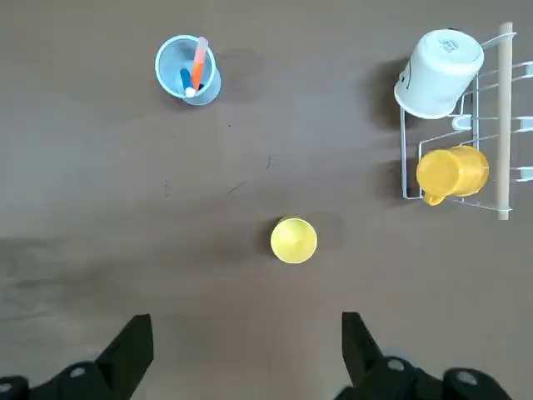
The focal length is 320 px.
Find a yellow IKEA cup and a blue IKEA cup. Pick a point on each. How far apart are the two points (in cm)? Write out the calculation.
Yellow IKEA cup: at (293, 237), depth ~ 54.0 cm
Blue IKEA cup: at (175, 56), depth ~ 50.7 cm
Difference across the image ~ 34.7 cm
Depth difference = 54.0 - 50.7 = 3.3 cm
Straight-line distance = sqrt(difference across the image**2 + depth difference**2) = sqrt(34.7**2 + 3.3**2) = 34.9 cm
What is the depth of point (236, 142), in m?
0.588
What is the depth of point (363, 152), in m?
0.587
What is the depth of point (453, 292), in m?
0.625
